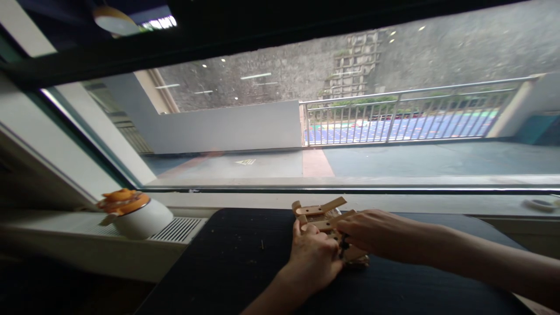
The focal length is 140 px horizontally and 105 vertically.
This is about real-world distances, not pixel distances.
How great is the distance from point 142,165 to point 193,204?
1.751 feet

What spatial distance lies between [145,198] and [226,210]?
248 mm

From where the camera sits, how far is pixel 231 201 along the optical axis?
549mm

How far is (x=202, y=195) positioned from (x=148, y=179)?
489mm

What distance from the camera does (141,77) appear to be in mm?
2348

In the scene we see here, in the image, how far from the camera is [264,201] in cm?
52.7

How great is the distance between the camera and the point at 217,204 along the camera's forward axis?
0.548 metres

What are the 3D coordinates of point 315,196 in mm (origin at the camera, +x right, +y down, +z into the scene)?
(134, 206, 528)

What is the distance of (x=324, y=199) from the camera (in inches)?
19.01

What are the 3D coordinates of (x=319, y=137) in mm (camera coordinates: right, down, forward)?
(789, -508, 2821)

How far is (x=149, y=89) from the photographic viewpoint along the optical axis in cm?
256.9

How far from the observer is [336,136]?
276.8 centimetres

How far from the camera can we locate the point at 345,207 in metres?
0.460

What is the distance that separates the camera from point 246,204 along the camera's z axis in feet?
1.694

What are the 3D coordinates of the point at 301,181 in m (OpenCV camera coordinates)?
(0.098, 0.162, 0.652)
